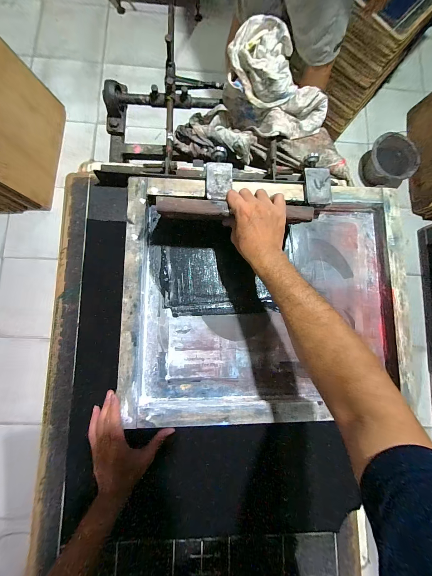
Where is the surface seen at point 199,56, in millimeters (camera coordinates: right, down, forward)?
(-111, -1550, 1568)

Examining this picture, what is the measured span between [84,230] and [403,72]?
7.594 ft

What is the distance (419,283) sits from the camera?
1357 mm

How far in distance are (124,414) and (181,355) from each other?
0.137m

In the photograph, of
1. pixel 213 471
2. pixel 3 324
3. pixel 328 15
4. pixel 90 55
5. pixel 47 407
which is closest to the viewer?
pixel 47 407

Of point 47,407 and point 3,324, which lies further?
point 3,324

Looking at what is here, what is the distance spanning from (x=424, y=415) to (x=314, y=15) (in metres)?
1.847

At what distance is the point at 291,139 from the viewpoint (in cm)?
51.8

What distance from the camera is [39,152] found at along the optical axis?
119.0cm

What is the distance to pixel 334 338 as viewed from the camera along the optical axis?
284 mm

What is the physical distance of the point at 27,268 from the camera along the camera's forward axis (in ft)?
4.177

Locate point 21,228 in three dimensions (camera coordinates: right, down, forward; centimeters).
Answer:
(-103.5, -31.9, 124.6)

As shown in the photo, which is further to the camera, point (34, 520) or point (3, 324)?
point (3, 324)

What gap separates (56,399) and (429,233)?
6.033ft

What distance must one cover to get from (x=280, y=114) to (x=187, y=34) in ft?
5.356

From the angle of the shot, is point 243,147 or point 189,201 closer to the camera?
point 189,201

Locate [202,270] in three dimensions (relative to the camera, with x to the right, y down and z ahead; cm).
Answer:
(-2.8, -3.7, 48.8)

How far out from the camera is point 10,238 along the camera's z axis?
48.74 inches

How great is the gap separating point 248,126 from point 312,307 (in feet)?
1.519

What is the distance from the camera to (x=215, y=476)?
49.2 cm

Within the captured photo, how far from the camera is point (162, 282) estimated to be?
1.564 ft

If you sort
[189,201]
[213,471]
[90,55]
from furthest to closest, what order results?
[90,55] > [213,471] > [189,201]

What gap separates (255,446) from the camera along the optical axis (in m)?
0.514
